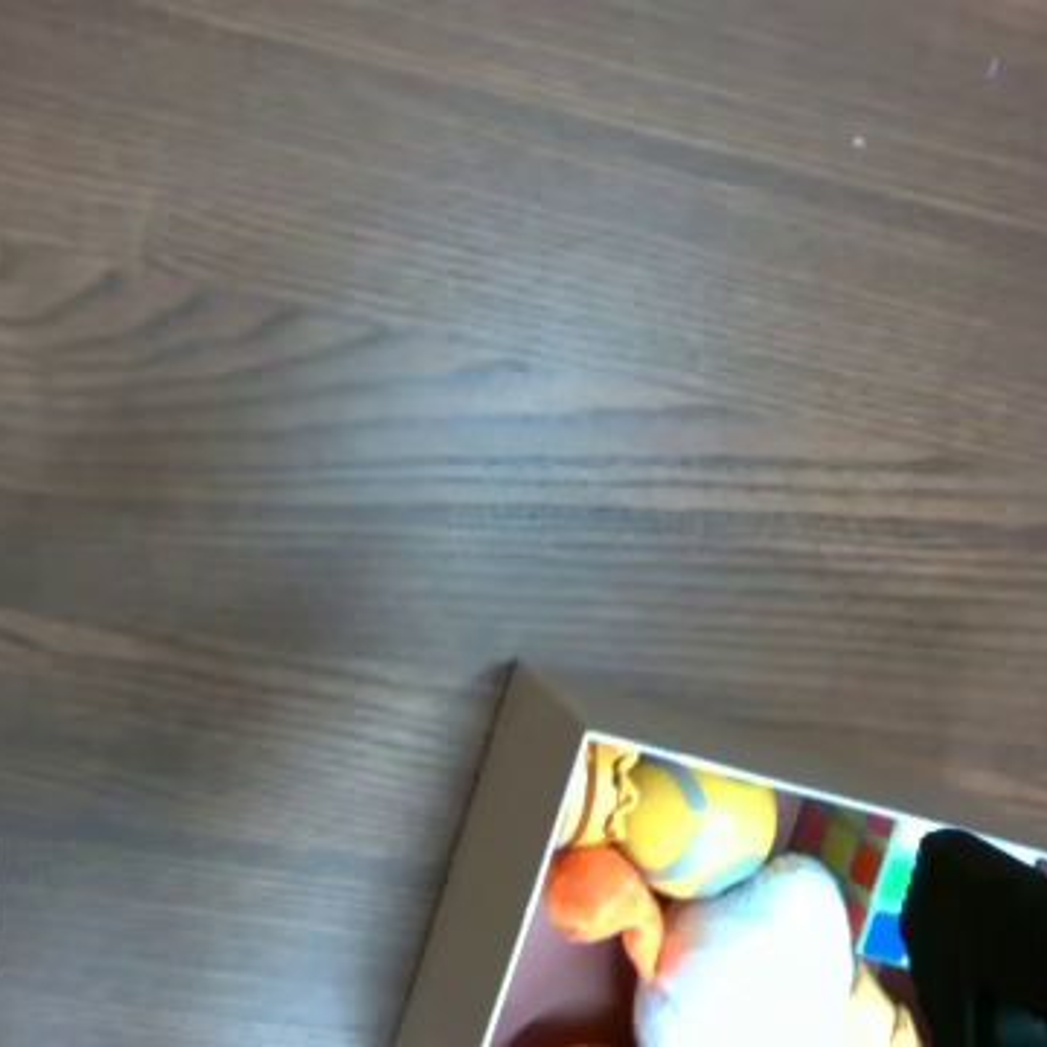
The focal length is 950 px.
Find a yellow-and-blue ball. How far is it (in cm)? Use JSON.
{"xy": [702, 818], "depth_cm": 30.9}
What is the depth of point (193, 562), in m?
0.334
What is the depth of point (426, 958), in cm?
34.8
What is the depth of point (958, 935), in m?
0.086
